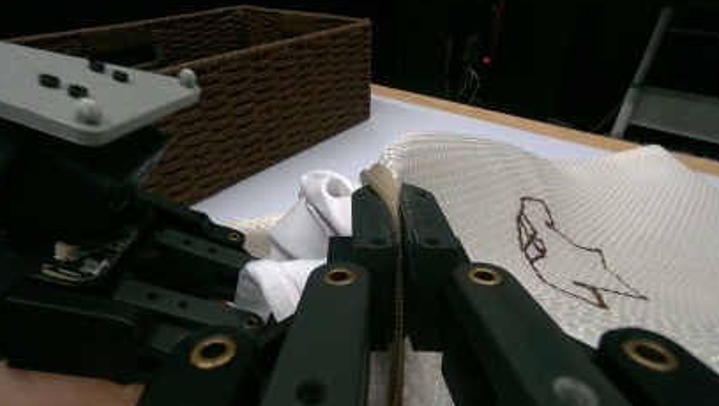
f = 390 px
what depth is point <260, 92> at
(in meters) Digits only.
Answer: 0.355
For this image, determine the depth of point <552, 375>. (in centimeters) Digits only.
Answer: 4.9
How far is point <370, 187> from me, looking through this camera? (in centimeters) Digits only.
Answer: 11.1
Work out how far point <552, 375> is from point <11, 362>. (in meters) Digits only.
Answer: 0.147
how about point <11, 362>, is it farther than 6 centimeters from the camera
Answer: yes
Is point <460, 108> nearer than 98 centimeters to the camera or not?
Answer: yes
